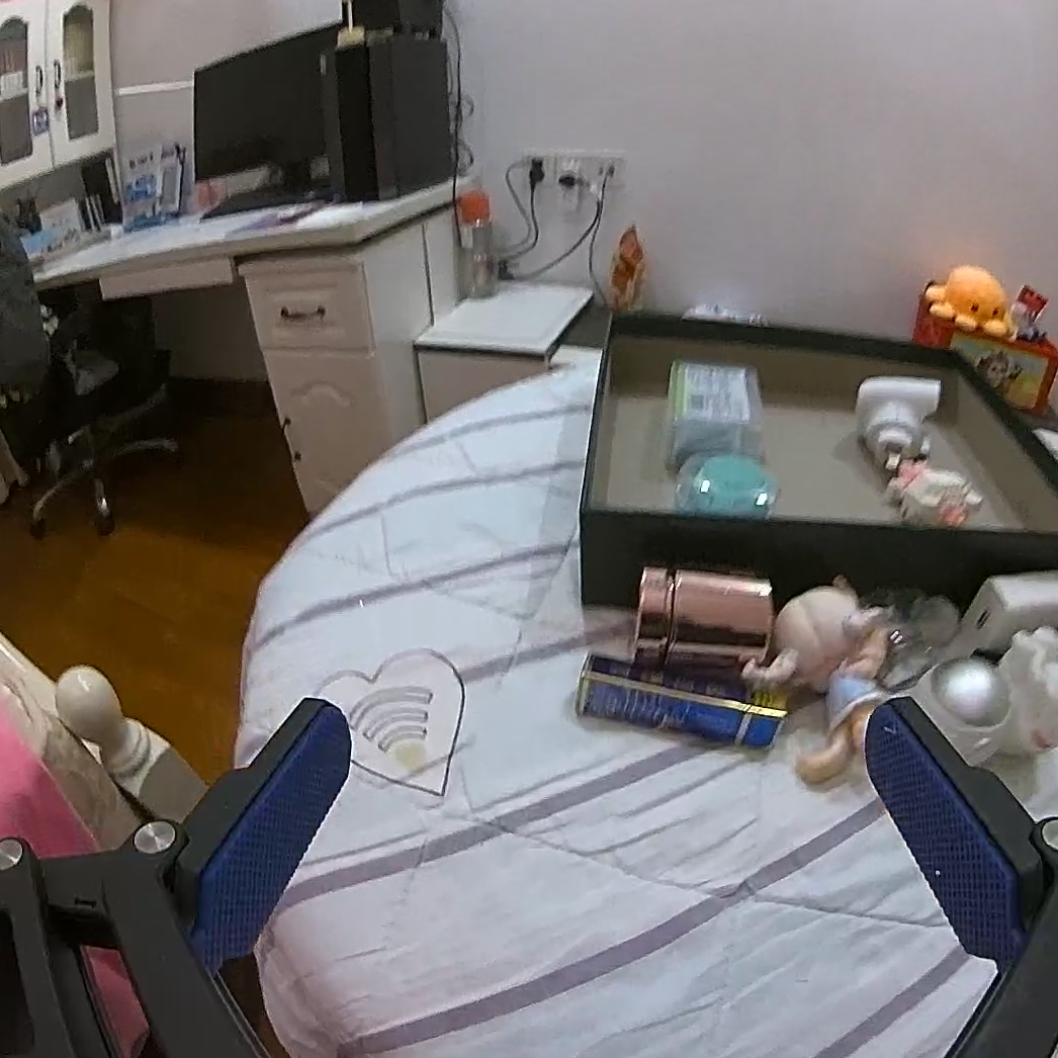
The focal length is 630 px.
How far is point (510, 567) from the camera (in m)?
0.297
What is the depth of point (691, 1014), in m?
0.142
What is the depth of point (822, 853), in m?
0.185
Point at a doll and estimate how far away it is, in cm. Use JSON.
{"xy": [832, 644], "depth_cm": 22.5}
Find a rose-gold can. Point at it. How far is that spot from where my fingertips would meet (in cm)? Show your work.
Where the fingertips would meet: pixel (601, 686), depth ≈ 13.1 cm
Rose-gold can: pixel (698, 617), depth ≈ 23.0 cm
Forward = object depth − fingertip depth = 23.0 − 13.1 = 9.9 cm
Right of the fingertips ≈ 3.6 cm
Down from the fingertips ≈ 0.0 cm
Total distance = √(forward² + right² + down²) = √(9.9² + 3.6² + 0.0²) = 10.5 cm
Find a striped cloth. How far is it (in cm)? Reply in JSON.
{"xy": [557, 946], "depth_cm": 16.0}
